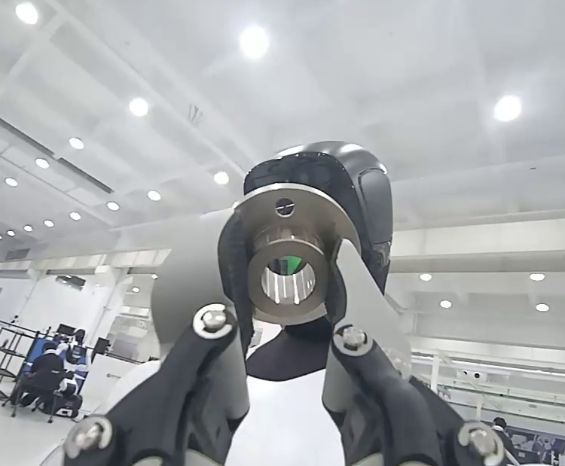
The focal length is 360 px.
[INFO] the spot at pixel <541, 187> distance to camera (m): 5.12
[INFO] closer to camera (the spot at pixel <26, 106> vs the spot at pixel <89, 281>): spot at pixel <26, 106>
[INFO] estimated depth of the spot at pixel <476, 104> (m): 4.44
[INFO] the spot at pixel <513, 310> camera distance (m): 6.91
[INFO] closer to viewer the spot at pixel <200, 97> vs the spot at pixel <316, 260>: spot at pixel <316, 260>
